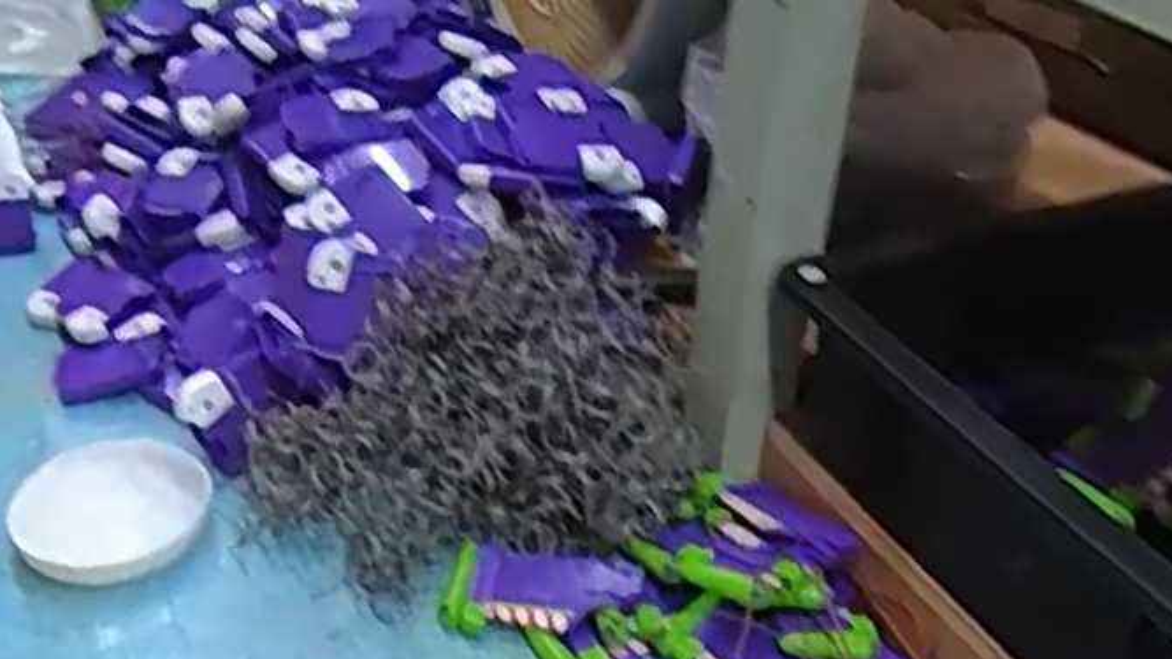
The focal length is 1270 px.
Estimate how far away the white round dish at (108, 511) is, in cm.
63.3
